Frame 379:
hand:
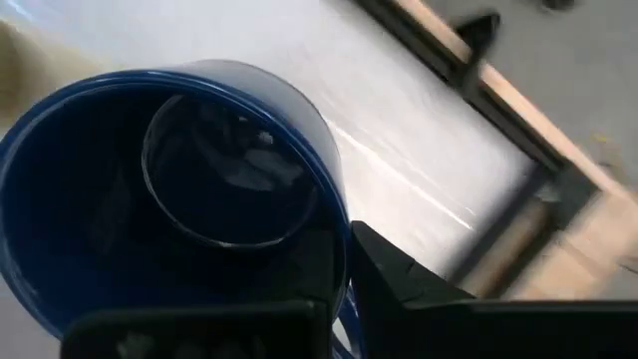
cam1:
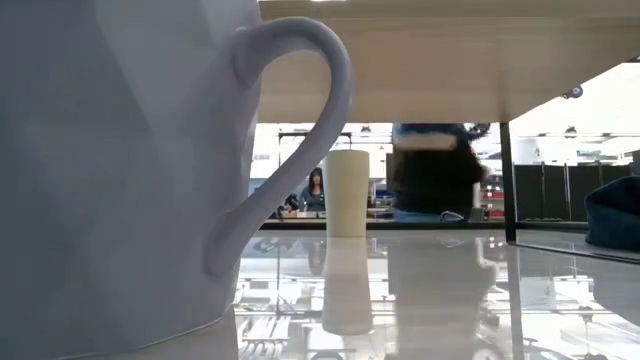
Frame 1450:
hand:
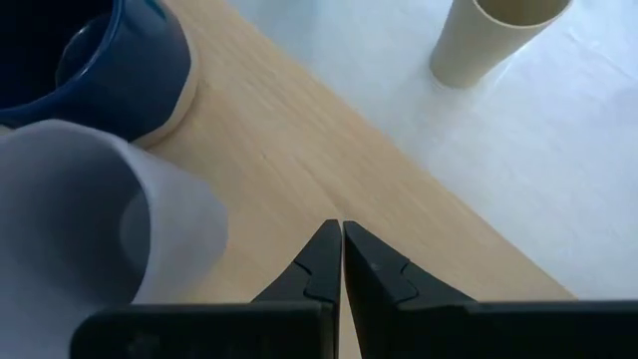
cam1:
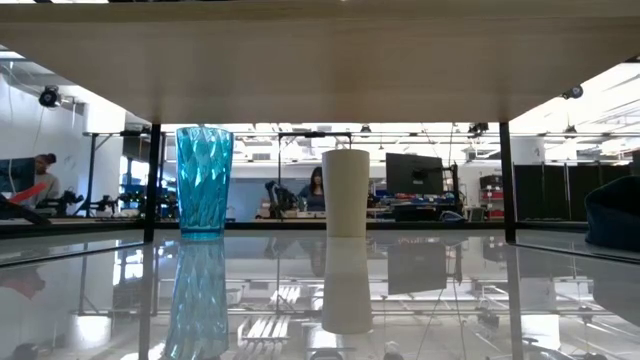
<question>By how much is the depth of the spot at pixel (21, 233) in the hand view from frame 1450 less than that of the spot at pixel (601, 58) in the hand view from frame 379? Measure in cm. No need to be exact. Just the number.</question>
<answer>87</answer>
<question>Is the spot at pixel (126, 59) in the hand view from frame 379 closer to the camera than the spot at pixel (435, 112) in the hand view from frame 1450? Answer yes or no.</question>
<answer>Yes.</answer>
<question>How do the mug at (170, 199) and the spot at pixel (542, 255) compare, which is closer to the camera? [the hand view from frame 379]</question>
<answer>mug at (170, 199)</answer>
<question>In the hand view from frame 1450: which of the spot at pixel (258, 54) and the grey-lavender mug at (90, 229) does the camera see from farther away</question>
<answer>spot at pixel (258, 54)</answer>
